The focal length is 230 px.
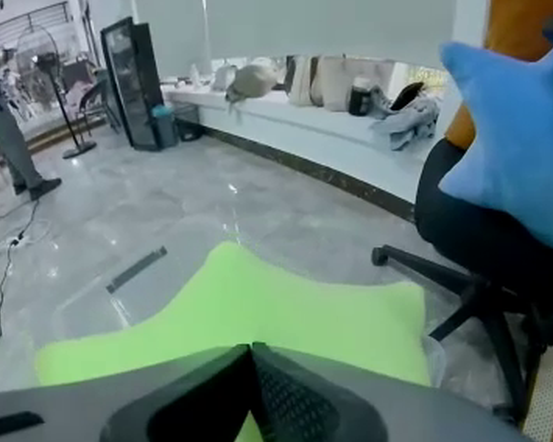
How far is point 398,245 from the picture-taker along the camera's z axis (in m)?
0.88

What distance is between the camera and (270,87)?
4.566 feet

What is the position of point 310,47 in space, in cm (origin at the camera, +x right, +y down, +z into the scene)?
(20.0, -93.4, 112.1)

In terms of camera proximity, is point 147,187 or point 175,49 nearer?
point 147,187

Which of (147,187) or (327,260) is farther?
(147,187)

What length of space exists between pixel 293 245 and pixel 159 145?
1.46m

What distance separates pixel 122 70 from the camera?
1389 mm

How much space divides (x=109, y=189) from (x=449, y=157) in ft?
5.43

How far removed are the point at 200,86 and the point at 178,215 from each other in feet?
4.64

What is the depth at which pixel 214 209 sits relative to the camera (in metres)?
1.08

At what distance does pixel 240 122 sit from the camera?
1.50 metres

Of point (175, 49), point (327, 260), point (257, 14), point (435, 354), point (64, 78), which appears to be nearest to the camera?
point (435, 354)

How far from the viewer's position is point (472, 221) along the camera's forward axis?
295 mm

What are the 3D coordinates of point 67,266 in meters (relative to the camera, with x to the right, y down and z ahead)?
(-0.882, 0.191, 0.774)

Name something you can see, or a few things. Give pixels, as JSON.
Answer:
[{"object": "black office chair", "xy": [489, 213]}]

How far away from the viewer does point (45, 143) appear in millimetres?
2265

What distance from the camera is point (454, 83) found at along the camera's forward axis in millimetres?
627

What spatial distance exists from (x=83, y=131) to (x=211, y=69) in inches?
86.33
